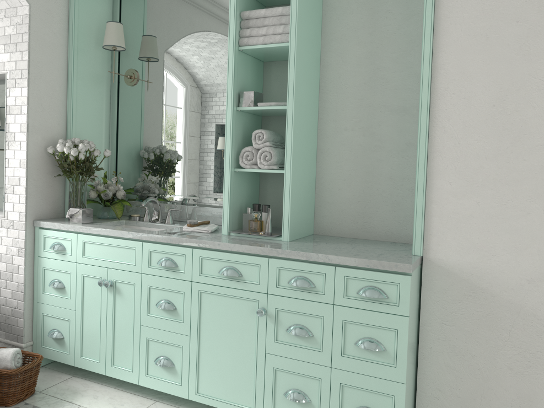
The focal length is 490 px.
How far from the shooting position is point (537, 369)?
2.57 m

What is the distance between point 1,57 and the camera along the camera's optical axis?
12.1ft

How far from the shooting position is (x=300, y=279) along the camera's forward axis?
277 cm

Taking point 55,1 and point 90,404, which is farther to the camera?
point 55,1

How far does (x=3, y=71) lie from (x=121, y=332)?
218cm

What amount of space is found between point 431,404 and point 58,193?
10.1 ft

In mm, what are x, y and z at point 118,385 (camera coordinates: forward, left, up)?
(3573, 1110, -1305)

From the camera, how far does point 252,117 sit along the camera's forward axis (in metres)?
3.51

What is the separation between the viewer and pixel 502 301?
2.62 meters

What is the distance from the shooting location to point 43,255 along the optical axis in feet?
12.1

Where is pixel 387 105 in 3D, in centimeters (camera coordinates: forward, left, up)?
(324, -77, 66)

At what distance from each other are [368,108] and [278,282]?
1337 mm

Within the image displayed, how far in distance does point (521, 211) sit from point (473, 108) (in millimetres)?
598

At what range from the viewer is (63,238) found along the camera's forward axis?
3591mm

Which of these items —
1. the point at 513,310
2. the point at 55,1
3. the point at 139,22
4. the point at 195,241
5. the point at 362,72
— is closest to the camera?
the point at 513,310

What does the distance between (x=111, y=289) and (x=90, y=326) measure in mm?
354

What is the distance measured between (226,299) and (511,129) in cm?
187

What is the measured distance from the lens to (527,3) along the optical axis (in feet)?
8.16

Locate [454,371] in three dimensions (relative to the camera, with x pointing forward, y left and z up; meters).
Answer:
(2.75, -1.01, -0.92)

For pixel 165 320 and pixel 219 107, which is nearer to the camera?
pixel 165 320

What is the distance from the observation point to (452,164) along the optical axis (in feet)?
8.83

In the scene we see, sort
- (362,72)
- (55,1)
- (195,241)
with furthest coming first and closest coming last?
(55,1), (362,72), (195,241)

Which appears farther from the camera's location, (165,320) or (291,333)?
(165,320)
